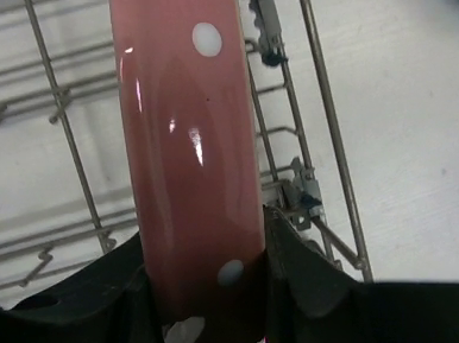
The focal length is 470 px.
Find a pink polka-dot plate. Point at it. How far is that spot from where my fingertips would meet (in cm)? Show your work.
Where the fingertips would meet: pixel (220, 213), depth ≈ 14.9 cm
Pink polka-dot plate: pixel (182, 133), depth ≈ 9.0 cm
Ahead = object depth − fingertip depth = 9.0 − 14.9 = -5.9 cm
Right of the fingertips ≈ -0.5 cm
Down from the fingertips ≈ -2.2 cm
Distance = √(ahead² + right² + down²) = √((-5.9)² + (-0.5)² + (-2.2)²) = 6.3 cm
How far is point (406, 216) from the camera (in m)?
0.374
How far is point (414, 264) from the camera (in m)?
0.378
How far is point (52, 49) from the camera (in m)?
0.335
